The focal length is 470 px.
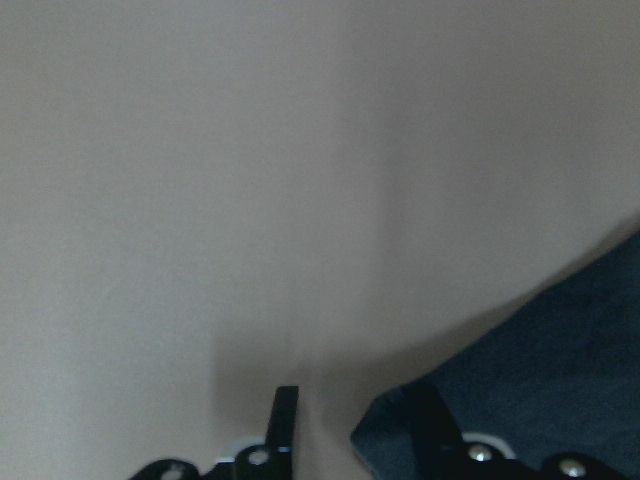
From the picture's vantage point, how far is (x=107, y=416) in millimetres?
148

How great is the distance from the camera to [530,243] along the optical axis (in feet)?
0.506

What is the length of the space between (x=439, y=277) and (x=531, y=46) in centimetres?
8.3

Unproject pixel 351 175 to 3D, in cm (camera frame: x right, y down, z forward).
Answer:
(1.0, -2.1, 14.8)

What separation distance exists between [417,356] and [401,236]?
0.040 metres

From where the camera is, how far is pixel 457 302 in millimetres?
151

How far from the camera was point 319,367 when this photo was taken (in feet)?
0.497

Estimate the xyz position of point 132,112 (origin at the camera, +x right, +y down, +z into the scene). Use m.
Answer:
(-0.059, -0.041, 0.146)

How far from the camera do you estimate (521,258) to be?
154 millimetres

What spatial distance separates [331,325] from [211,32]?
10.0cm

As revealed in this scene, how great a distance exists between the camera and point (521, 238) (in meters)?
0.154

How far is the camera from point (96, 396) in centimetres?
14.7

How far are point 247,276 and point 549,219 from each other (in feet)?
0.334

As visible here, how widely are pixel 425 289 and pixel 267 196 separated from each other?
2.32 inches

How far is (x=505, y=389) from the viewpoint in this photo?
15.4 cm

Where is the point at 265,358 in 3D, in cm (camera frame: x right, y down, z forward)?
(-1.8, 3.7, 15.0)

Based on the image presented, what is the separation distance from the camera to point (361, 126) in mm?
147

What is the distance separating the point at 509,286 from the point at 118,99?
13.9 cm
